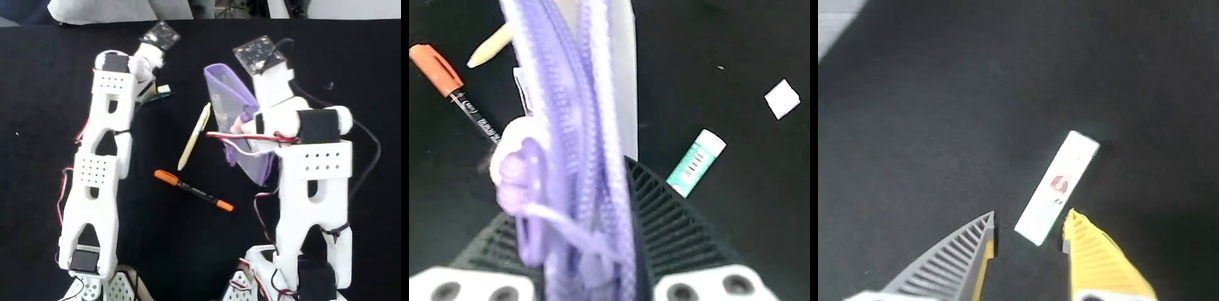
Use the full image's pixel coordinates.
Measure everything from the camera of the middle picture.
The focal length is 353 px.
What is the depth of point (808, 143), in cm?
29.4
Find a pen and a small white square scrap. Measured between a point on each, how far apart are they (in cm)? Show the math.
Pen: pixel (496, 50), depth ~ 26.3 cm
Small white square scrap: pixel (783, 99), depth ~ 29.0 cm
Difference in the image plane ~ 22.7 cm
Depth difference = 29.0 - 26.3 = 2.7 cm
Total distance = sqrt(difference in the image plane**2 + depth difference**2) = sqrt(22.7**2 + 2.7**2) = 22.9 cm
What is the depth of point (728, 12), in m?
0.281
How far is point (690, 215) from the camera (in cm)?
10.0
